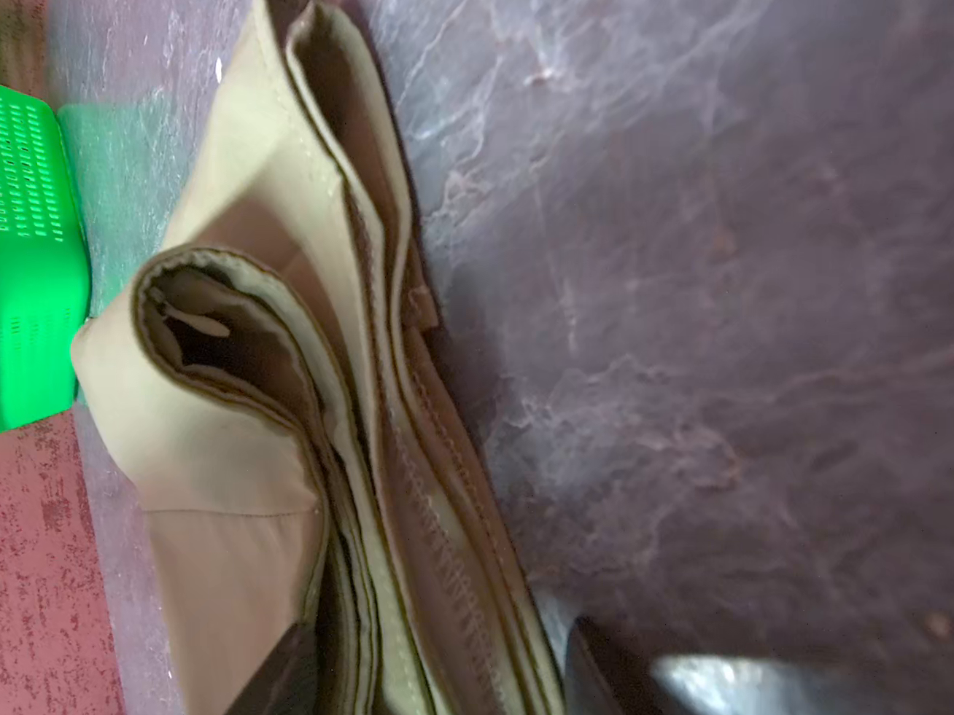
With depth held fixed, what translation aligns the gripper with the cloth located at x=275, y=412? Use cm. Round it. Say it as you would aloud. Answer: Left: four centimetres / up: two centimetres
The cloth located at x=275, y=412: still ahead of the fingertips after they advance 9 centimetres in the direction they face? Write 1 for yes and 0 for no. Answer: 0
